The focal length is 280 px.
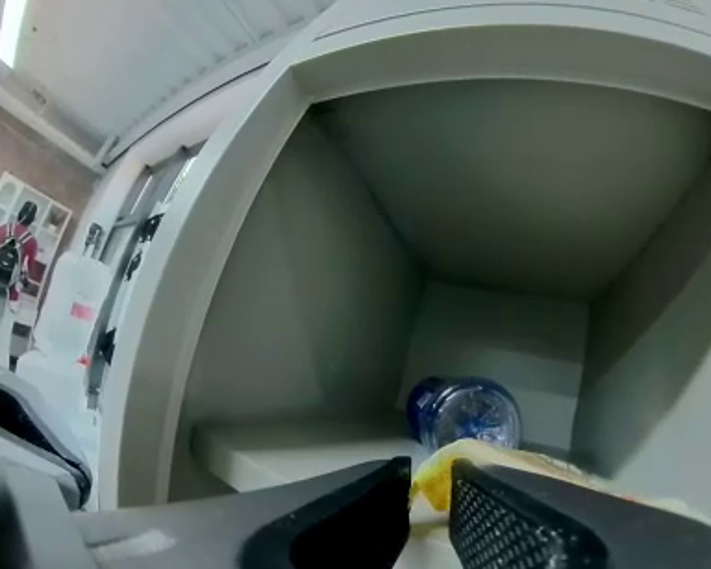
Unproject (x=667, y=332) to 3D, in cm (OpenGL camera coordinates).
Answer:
(22.8, -2.8, -12.4)

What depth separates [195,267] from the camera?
5.08 inches

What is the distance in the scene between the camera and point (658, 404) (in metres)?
0.115

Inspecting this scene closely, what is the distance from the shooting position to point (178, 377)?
0.398 feet

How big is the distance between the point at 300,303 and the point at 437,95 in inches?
6.98

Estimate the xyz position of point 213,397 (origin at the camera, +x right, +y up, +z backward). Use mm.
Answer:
(-92, -67, -169)

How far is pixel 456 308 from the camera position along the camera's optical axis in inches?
17.55

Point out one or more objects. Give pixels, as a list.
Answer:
- yellow packet (436,475)
- bottle (463,412)

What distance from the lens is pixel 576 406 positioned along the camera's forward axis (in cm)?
29.8

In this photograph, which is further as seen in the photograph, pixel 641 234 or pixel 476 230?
pixel 476 230

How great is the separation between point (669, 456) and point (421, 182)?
0.960ft

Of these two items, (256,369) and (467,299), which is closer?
(256,369)

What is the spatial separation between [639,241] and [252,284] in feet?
1.102

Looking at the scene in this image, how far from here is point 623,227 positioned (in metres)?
0.179

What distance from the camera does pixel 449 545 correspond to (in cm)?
7.4

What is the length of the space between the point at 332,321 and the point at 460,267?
219mm

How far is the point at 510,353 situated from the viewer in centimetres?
37.8

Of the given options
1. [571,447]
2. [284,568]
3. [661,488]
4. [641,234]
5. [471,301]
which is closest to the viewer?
[284,568]
